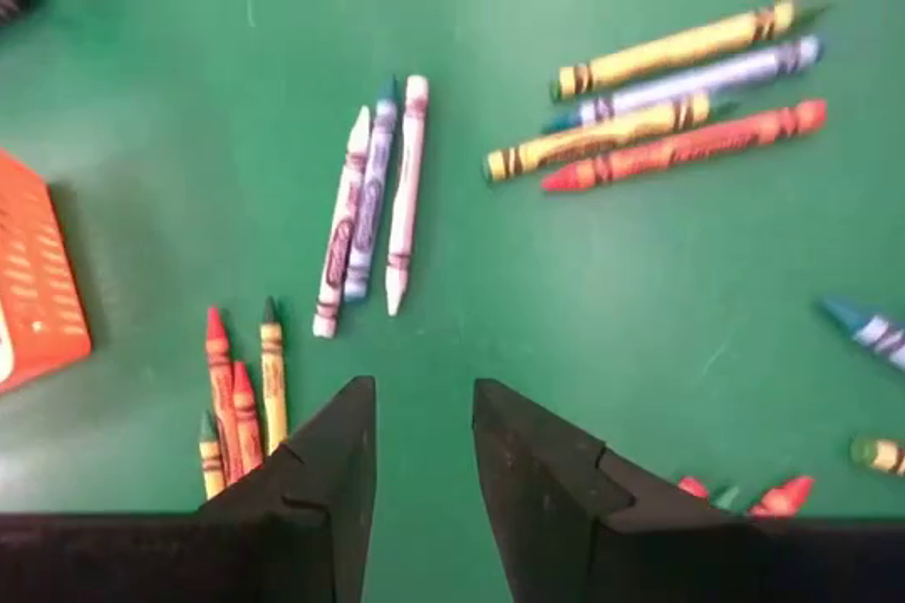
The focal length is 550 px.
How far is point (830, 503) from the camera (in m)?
0.179
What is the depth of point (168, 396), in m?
0.239
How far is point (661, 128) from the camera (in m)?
0.193
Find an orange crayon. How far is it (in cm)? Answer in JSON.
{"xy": [217, 345], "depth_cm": 22.6}
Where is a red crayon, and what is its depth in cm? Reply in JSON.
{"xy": [768, 126], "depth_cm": 18.3}
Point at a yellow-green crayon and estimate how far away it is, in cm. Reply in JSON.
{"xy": [567, 144], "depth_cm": 19.9}
